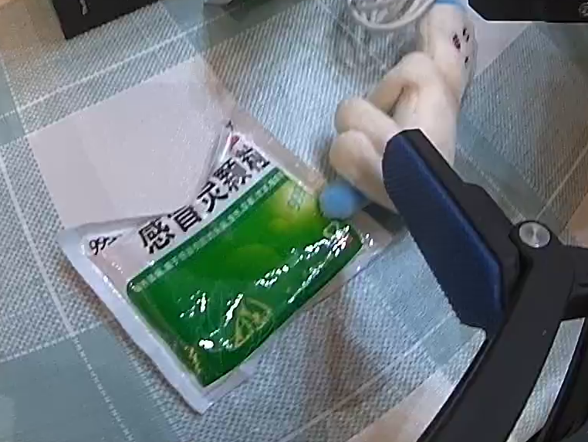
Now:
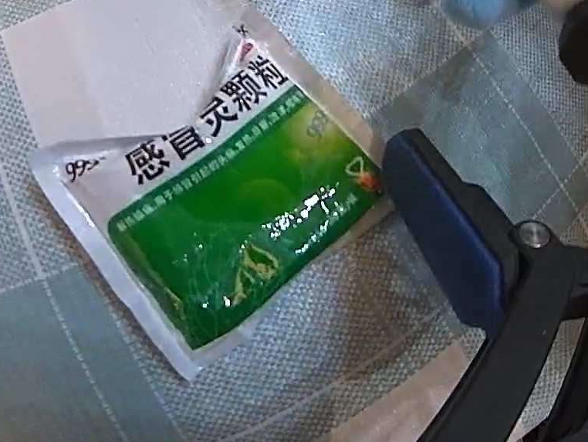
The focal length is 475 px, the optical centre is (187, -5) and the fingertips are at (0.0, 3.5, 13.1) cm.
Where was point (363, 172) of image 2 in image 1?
[340, 233]
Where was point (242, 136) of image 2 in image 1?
[233, 211]
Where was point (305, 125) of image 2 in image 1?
[285, 199]
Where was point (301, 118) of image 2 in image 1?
[282, 193]
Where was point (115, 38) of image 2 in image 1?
[124, 137]
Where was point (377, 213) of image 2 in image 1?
[356, 265]
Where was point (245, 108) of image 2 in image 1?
[234, 189]
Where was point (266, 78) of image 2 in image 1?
[251, 163]
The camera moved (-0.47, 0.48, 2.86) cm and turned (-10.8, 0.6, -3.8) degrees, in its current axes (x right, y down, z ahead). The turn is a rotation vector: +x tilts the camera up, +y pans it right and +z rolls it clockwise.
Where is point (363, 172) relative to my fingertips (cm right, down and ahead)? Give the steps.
In image 1: (340, 233)
Lens distortion: noticeable, but triangulation still works here
Without the rotation = (340, 233) rotated by (10.8, -0.6, 3.8) degrees = (312, 138)
Parallax in x = 312 - 363 = -51 px
Pixels from centre = 312 - 187 = 125 px
Depth = (focal length × move right - pixels from centre × move ahead) / parallax = (475 × (-0.47) - 125 × 2.86) / (-51) = (-223.25 - 357.5) / (-51) = -580.75 / (-51) = 11.4 cm
Right of the camera ≈ 4.7 cm
Down from the camera ≈ 4.7 cm
From the fingertips = (right, down, depth) - fingertips = (4.7, 4.7, 11.4) - (0.0, 3.5, 13.1) = (4.7, 1.2, -1.7) cm
Between the fingers? maybe
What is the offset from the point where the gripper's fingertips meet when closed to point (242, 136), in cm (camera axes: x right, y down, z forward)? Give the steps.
In image 1: (233, 211)
Lens distortion: noticeable, but triangulation still works here
Without the rotation = (233, 211) rotated by (10.8, -0.6, 3.8) degrees = (215, 112)
Parallax in x = 215 - 242 = -27 px
Pixels from centre = 215 - 187 = 28 px
Depth = (focal length × move right - pixels from centre × move ahead) / parallax = (475 × (-0.47) - 28 × 2.86) / (-27) = (-223.25 - 80.08) / (-27) = -303.33 / (-27) = 11.2 cm
Right of the camera = (x - centre x) × depth / focal length = (242 - 187) × 11.2 / 475 = 1.3 cm
Down from the camera = (y - centre y) × depth / focal length = (136 - (-5)) × 11.2 / 475 = 3.3 cm
From the fingertips = (right, down, depth) - fingertips = (1.3, 3.3, 11.2) - (0.0, 3.5, 13.1) = (1.3, -0.2, -1.9) cm
Between the fingers? yes
